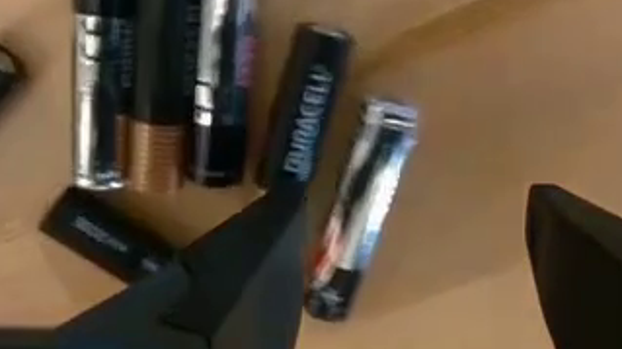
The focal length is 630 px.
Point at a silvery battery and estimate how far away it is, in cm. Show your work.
Position in the image: (355, 203)
Edges: (327, 320), (396, 102)
Size in pixels = √((396 - 327)² + (320 - 102)²) = 229 px
Real size ≈ 4.3 cm
Depth = focal length · real size / size in pixels = 630 · 4.3 / 229 = 11.8 cm
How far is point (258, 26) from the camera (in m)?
0.111
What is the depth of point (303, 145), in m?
0.108
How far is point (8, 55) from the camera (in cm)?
11.2
